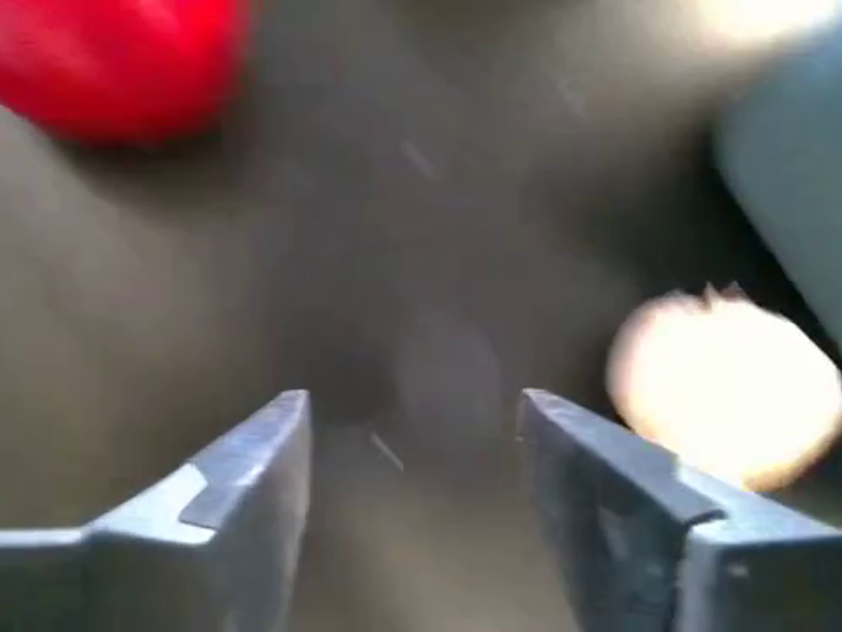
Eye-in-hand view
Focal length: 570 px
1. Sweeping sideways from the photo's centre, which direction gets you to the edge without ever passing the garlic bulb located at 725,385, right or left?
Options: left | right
left
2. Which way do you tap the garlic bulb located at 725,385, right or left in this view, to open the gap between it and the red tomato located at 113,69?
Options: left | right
right
